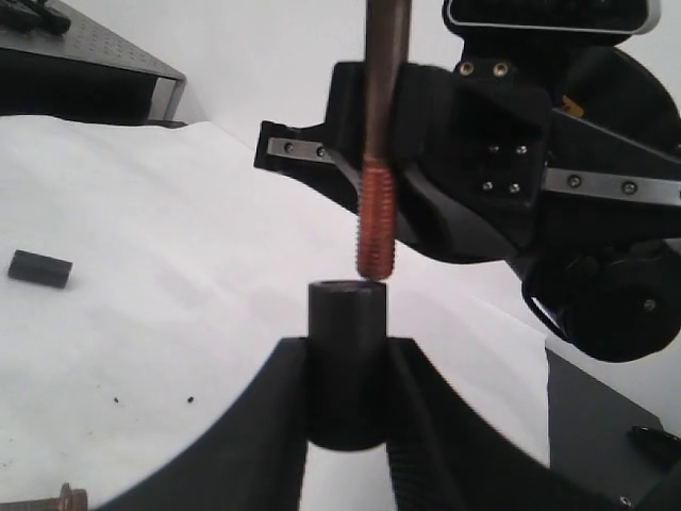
The camera sees the spot at pixel (328, 212) at a depth of 0.745 m.
Compared with the spot at pixel (116, 432), the spot at pixel (226, 330) is farther from the lens by 0.117 m.
The actual distance between the spot at pixel (226, 330) and the spot at pixel (116, 432) is close to 0.124 m.
The distance from the camera to the spot at pixel (454, 273) is 0.741 m.
Of the pair the spot at pixel (422, 246) and the spot at pixel (387, 104), the one farther out is the spot at pixel (422, 246).
In this image, the depth of the spot at pixel (492, 406) is roughly 0.468 m.
